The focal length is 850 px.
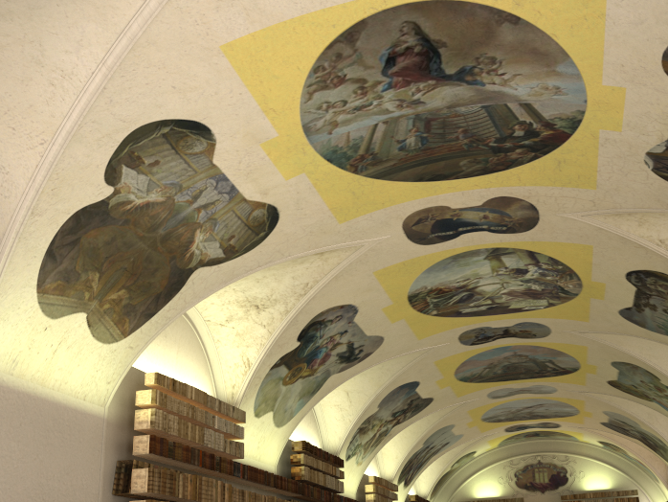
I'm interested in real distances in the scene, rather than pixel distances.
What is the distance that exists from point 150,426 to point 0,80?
19.7ft

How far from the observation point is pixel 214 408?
50.7 feet

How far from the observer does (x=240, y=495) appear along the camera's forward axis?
16.2 metres

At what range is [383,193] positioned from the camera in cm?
1369

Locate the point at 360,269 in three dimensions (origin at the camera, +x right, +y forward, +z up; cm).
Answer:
(51, 1629, -36)

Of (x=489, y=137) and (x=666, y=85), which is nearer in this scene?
(x=666, y=85)

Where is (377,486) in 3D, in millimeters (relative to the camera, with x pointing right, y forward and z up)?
(1437, 27853, -7717)

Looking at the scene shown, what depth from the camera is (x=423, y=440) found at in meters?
31.4

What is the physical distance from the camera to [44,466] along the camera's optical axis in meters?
11.2

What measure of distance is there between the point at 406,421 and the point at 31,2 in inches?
853

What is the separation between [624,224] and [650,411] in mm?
16573

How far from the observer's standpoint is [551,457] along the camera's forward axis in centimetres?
3946

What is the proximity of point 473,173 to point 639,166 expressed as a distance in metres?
2.54

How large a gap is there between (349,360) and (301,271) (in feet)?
17.0

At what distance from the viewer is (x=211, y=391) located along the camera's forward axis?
17.1 metres

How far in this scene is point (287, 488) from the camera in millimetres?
18973

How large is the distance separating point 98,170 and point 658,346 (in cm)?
1611

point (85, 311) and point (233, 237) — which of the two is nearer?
point (85, 311)

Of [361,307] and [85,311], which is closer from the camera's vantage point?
[85,311]

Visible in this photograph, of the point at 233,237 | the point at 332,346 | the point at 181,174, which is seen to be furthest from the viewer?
the point at 332,346

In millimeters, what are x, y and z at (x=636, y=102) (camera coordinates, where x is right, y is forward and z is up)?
(3848, 10606, 1879)

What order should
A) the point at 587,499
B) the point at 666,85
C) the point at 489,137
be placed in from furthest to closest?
the point at 587,499
the point at 489,137
the point at 666,85

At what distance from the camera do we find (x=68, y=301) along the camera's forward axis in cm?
1138
